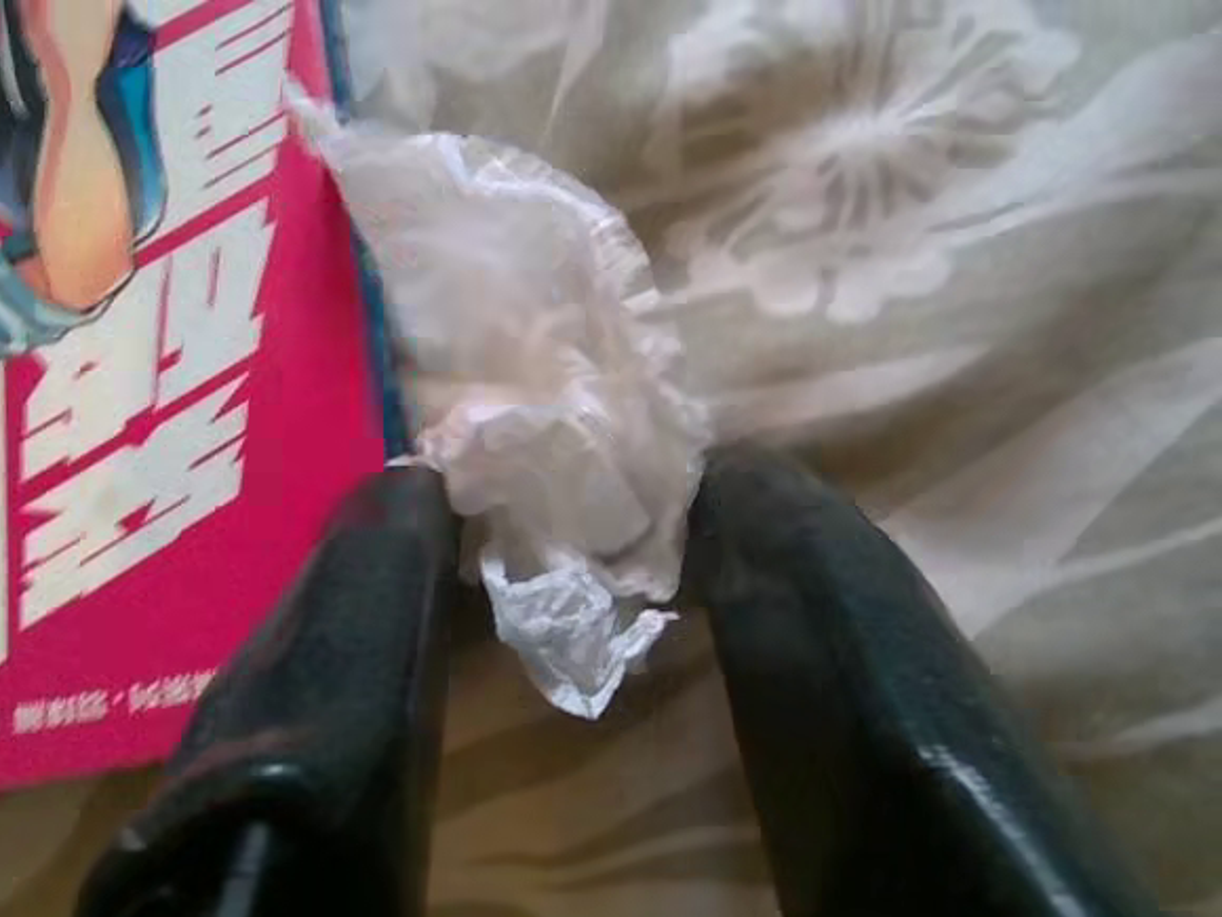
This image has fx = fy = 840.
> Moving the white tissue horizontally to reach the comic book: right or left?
left
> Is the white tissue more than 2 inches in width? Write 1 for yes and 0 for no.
0
